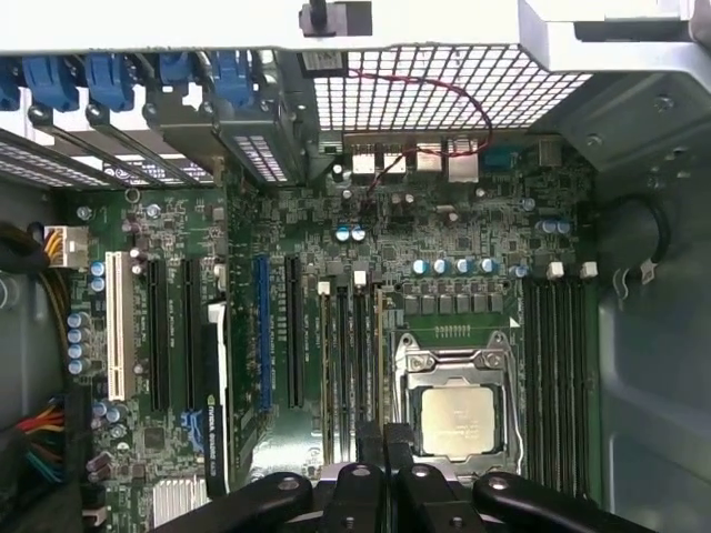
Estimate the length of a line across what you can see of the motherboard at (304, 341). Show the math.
Real span ≈ 31.7 cm
Edges: (69, 359), (593, 320)
Apparent span = √((593 − 69)² + (359 − 320)²) = 525 px
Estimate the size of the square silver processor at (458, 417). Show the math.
Real span ≈ 4.4 cm
Edges: (458, 386), (458, 460)
Apparent span = 460 − 386 = 74 px
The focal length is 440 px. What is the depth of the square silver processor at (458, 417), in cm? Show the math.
Distance = focal length × real span / apparent span = 440 × 4.4 / 74 = 26.2 cm
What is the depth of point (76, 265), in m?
0.25
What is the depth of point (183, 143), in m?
0.18
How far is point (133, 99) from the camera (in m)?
0.15
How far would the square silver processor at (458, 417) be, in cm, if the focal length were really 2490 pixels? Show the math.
Distance = focal length × real span / apparent span = 2490 × 4.4 / 74 = 148.1 cm
